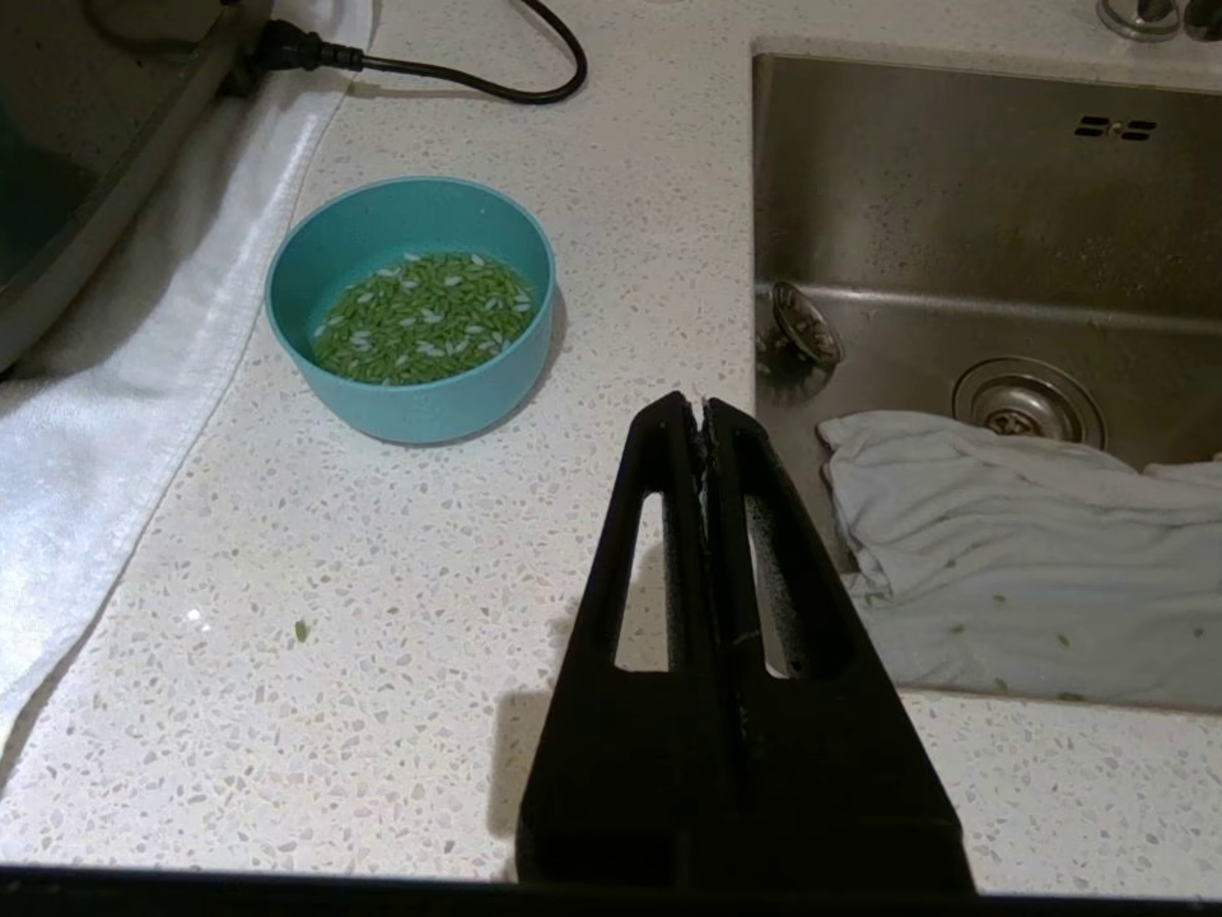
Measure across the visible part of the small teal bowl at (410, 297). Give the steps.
Real size ~ 11.4 cm
Edge pixels: (410, 177), (410, 443)
Size in the image = 443 - 177 = 266 px
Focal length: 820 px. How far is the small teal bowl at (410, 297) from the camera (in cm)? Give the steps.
Distance from the camera = focal length * real size / size in the image = 820 * 11.4 / 266 = 35.1 cm
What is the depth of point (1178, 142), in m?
0.524
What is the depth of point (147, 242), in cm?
40.0
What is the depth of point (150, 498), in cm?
33.1
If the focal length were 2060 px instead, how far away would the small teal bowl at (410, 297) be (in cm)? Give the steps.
Distance from the camera = focal length * real size / size in the image = 2060 * 11.4 / 266 = 88.3 cm
